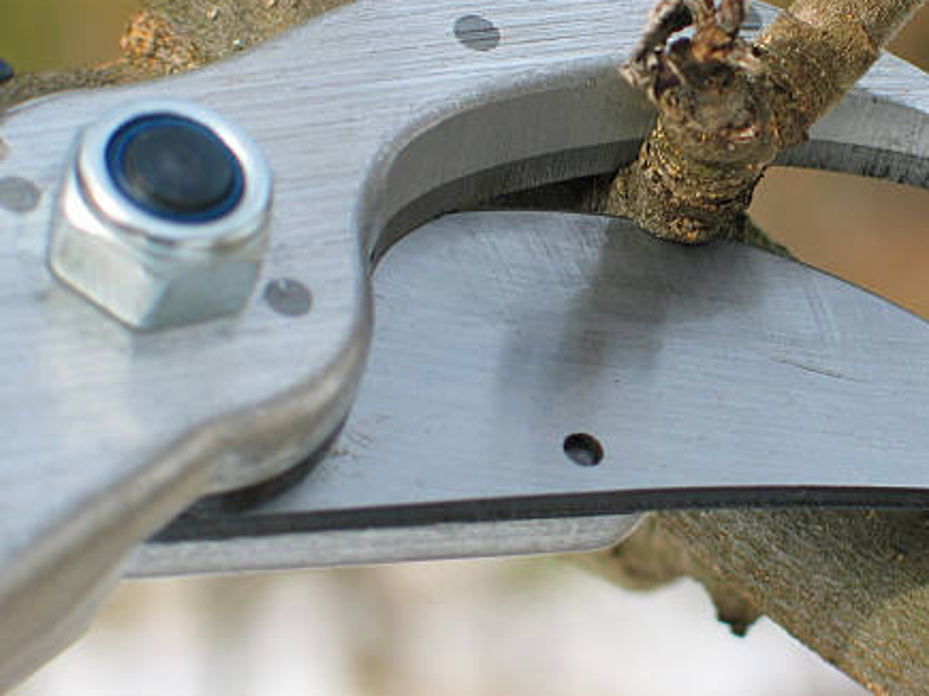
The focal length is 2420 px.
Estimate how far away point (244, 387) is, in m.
0.162
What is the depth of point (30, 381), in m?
0.158
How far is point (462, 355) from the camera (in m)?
0.180
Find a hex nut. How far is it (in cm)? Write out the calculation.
Pixel: (154, 242)
Edges: (54, 216), (265, 246)
Size in pixels = √((265 − 54)² + (246 − 216)²) = 213 px
Real size ≈ 1.4 cm
Depth = focal length × real size / size in pixels = 2420 × 1.4 / 213 = 15.9 cm
